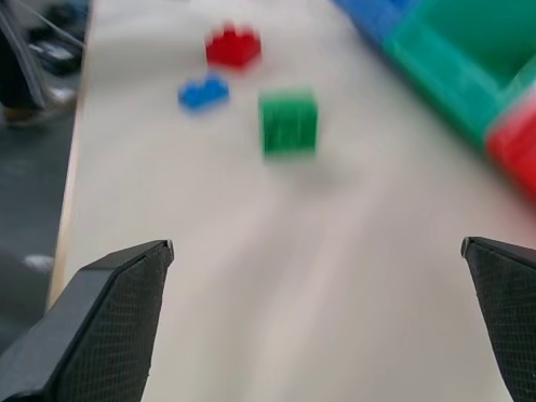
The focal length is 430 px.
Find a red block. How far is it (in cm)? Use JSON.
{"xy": [232, 48], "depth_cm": 31.1}
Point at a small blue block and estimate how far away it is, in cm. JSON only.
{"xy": [196, 94], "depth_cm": 27.4}
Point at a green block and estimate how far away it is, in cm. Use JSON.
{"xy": [287, 112], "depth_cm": 22.9}
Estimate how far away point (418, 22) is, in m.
0.275
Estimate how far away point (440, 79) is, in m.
0.248
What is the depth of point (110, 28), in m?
0.370
